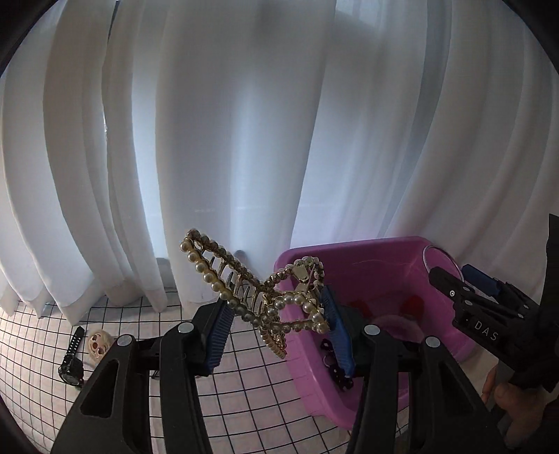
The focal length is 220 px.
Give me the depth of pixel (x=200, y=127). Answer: approximately 198 millimeters
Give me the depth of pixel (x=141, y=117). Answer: approximately 208 millimeters
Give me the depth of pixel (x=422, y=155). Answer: approximately 306 millimeters
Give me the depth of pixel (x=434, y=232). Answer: approximately 390 millimeters
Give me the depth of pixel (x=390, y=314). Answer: approximately 407 millimeters
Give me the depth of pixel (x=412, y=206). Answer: approximately 354 millimeters
